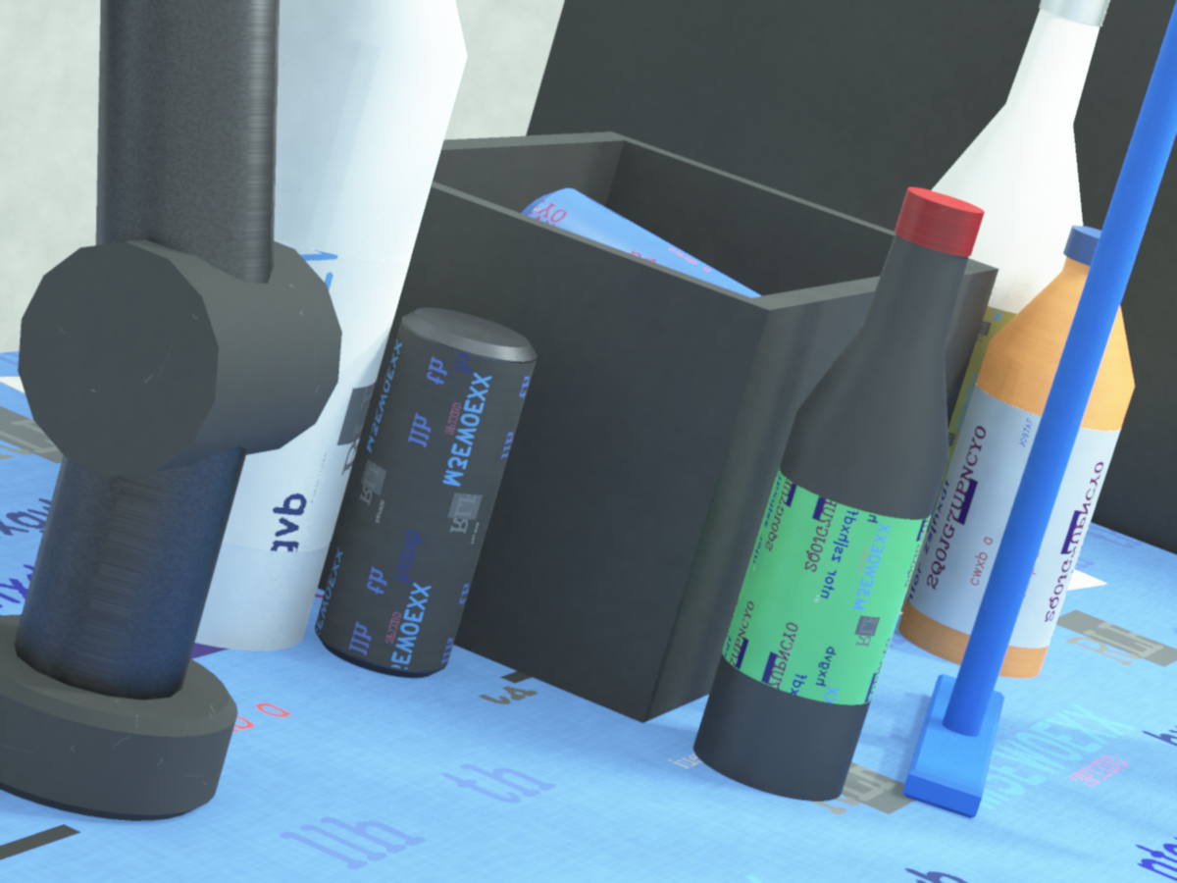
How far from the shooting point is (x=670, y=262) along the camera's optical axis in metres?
1.530

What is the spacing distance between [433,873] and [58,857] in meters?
0.137

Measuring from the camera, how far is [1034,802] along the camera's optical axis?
1467mm

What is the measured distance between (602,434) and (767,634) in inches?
4.16

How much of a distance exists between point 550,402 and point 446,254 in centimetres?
7.2

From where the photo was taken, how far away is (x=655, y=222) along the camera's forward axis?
1.704m

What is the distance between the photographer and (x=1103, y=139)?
6.600ft

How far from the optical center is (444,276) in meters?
1.431

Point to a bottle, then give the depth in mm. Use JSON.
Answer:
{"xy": [999, 470], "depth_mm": 1625}

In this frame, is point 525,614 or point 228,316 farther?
point 525,614

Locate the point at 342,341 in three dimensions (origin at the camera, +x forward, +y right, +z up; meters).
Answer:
(1.339, -0.090, 0.037)

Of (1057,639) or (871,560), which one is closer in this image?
(871,560)

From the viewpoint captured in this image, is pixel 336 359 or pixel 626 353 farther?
pixel 626 353

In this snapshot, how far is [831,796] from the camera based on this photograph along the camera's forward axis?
1.390 metres

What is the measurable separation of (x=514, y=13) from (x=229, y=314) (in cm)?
313.7

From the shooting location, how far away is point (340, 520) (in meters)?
1.459

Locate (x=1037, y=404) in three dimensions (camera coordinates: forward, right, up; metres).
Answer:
(1.615, 0.199, 0.016)

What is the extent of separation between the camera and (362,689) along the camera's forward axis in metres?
1.358
